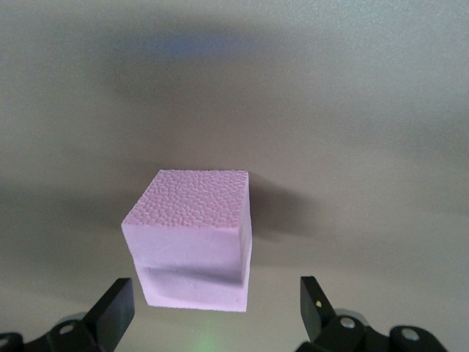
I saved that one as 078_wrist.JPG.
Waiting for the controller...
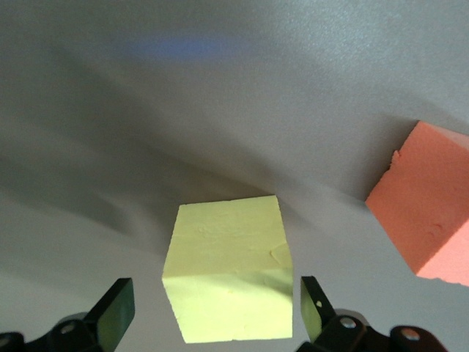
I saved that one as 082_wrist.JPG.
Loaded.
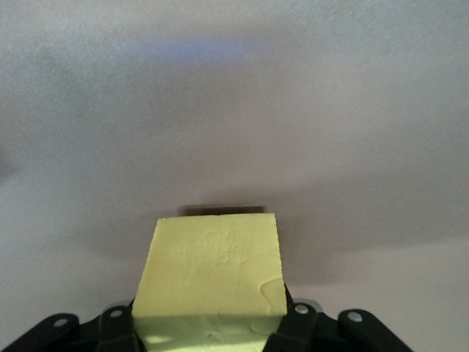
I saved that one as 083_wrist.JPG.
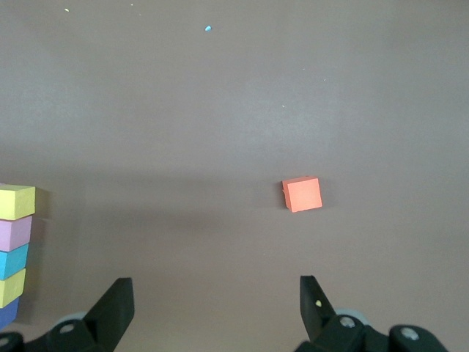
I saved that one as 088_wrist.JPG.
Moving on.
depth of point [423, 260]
63.9 centimeters
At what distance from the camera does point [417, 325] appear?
65.7 centimeters
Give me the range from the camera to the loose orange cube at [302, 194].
56.0 centimeters
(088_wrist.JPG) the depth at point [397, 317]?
65.4 centimeters
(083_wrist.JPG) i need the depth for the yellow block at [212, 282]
11.9 centimeters
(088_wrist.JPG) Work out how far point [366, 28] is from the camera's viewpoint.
57.9 centimeters
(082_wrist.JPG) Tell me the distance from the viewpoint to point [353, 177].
16.9 centimeters
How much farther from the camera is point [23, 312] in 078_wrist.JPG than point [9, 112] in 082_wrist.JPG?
13.6 centimeters
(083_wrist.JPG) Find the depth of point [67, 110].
14.2 centimeters
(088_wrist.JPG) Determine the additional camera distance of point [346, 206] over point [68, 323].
51.6 centimeters
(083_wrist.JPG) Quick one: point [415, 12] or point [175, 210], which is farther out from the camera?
Point [175, 210]
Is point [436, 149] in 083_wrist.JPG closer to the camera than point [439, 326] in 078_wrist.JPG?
Yep
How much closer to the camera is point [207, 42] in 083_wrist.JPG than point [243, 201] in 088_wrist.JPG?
49.7 centimeters
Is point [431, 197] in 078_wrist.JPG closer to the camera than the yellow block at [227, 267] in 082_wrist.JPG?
Nope
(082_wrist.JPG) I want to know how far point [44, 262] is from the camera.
20.6 centimeters
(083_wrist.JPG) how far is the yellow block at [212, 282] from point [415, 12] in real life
13.9 centimeters
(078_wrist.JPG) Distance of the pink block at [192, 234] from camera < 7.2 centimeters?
Nope
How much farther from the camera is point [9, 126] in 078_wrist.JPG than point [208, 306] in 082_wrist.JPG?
4.3 centimeters
